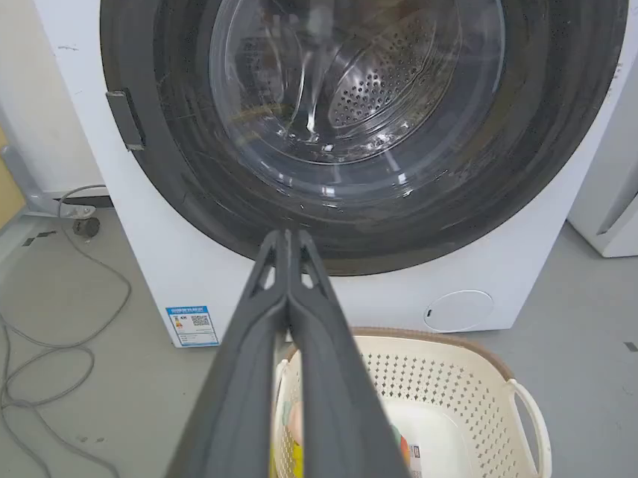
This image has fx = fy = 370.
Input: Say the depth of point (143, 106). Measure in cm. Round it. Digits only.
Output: 34
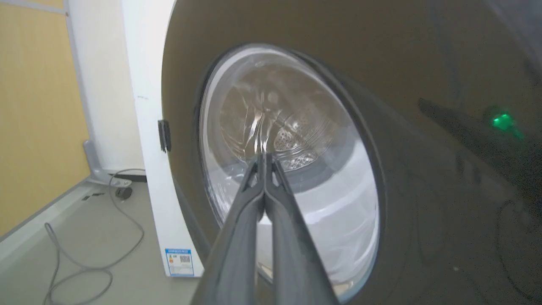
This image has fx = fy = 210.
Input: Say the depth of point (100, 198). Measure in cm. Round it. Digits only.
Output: 92
